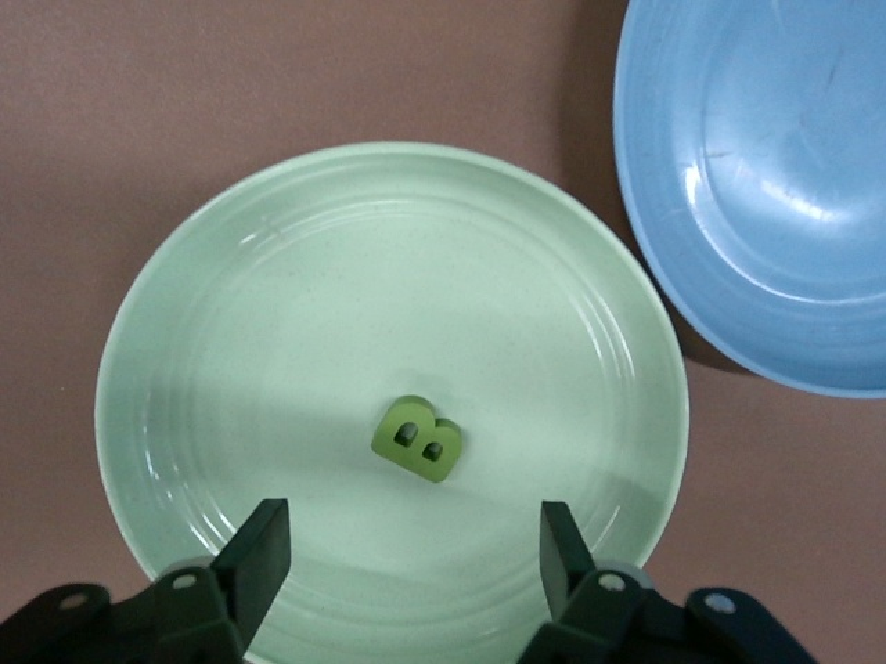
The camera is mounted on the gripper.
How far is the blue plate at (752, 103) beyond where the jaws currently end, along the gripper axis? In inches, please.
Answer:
Roughly 1.2 in ahead of the tips.
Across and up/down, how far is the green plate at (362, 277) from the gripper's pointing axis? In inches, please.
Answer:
Shift 0.8 in left and 3.2 in up.
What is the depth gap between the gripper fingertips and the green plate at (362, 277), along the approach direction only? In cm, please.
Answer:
The green plate at (362, 277) is 3.2 cm ahead.
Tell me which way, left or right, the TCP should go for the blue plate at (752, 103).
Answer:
Right for the blue plate at (752, 103).
